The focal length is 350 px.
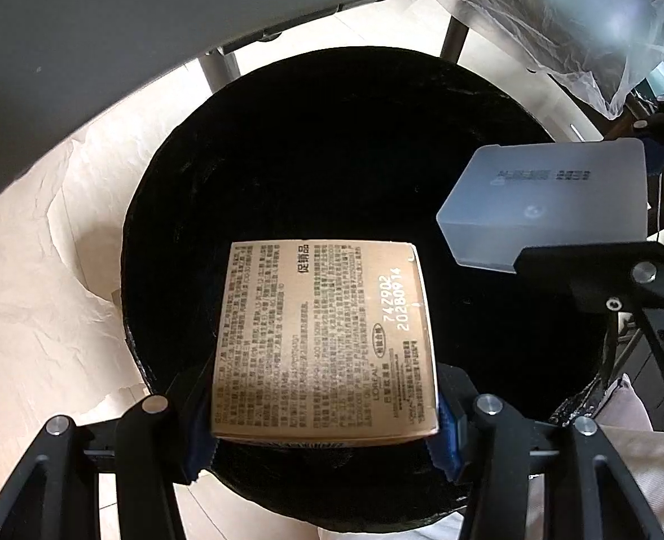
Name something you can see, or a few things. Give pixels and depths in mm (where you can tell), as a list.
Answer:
- black plastic bag (301,158)
- tan printed cardboard box (324,333): 82 mm
- crumpled clear plastic bag (606,34)

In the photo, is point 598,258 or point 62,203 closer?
point 598,258

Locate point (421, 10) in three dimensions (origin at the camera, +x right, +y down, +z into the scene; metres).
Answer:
(0.375, -1.040, 1.078)

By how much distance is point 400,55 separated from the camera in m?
0.156

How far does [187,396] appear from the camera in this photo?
75 millimetres

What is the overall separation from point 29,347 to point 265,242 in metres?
0.313

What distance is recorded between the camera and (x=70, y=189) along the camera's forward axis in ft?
2.652

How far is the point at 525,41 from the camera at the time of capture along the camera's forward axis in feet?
1.165

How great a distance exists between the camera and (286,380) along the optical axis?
0.076 metres

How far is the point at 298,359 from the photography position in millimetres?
79

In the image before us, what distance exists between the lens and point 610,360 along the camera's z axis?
0.117m

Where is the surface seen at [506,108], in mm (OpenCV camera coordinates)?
(95, -85, 155)

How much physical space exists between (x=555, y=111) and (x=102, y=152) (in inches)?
59.25

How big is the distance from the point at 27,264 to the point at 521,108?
1.697ft

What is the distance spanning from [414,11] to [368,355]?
1482 mm

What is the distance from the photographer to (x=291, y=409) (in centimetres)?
7.2

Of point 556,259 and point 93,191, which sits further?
point 93,191
